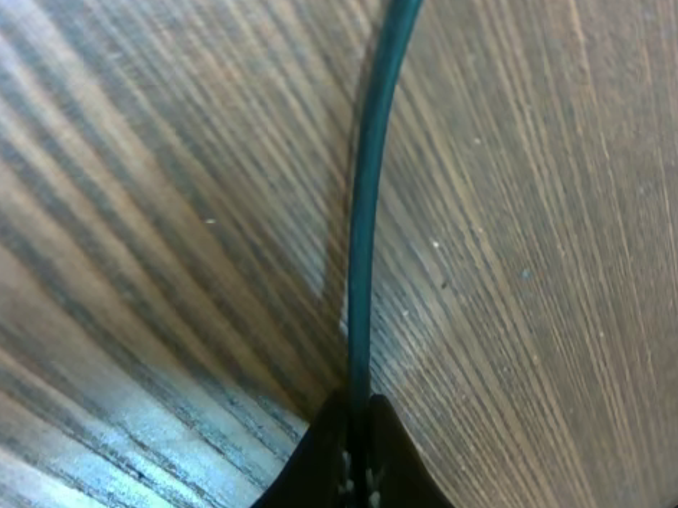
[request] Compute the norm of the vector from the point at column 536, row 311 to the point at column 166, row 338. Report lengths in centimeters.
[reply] 8.1
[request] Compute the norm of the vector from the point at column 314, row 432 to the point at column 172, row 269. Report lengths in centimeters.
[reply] 3.4
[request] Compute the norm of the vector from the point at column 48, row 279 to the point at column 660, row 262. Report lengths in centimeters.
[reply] 13.6
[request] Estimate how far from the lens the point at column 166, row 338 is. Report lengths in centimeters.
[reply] 7.7
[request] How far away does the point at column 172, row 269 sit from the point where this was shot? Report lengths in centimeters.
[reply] 7.4
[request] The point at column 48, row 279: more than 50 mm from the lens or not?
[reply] yep
